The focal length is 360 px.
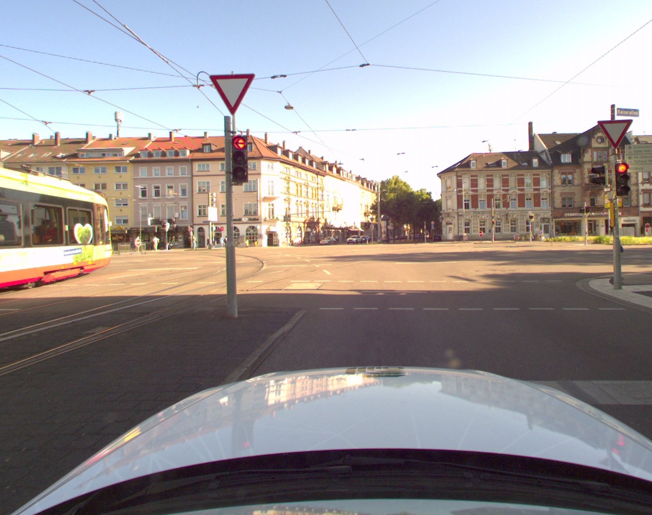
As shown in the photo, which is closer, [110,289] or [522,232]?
[110,289]

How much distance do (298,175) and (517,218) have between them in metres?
39.0

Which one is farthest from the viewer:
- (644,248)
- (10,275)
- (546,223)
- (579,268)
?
(546,223)

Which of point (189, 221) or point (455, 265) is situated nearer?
point (455, 265)

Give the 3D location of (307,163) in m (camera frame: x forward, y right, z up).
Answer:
(72.71, -3.42, 18.89)

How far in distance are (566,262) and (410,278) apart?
8979 mm

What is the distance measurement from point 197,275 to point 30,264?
448cm

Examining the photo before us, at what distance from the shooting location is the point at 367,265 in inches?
609

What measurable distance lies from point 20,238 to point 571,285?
16097 mm

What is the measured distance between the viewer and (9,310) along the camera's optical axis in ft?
26.7

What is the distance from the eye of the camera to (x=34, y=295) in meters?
10.4

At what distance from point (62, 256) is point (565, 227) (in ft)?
239

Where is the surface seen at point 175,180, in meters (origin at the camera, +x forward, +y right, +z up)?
(61.13, -24.02, 12.50)

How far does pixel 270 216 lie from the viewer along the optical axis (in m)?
59.7

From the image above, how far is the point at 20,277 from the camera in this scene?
428 inches

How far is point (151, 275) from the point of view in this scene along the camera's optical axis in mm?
14423

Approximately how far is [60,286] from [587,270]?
17.4 m

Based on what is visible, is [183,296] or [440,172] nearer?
[183,296]

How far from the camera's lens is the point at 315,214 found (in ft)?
240

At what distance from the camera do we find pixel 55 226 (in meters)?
15.8

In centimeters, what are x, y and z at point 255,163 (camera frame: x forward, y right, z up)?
(5905, -1107, 1516)

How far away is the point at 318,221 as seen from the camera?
74158 millimetres

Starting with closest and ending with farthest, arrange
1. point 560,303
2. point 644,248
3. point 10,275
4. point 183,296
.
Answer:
point 560,303 < point 183,296 < point 10,275 < point 644,248
